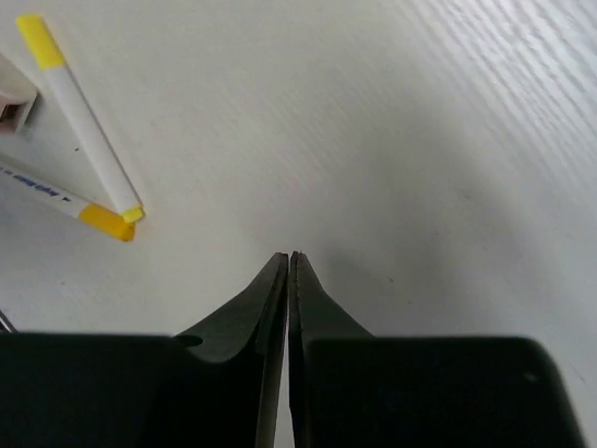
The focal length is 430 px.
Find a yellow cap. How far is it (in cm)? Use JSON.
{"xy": [32, 27], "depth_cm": 22.6}
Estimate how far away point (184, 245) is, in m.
0.237
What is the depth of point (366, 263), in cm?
20.7
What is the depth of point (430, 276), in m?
0.199
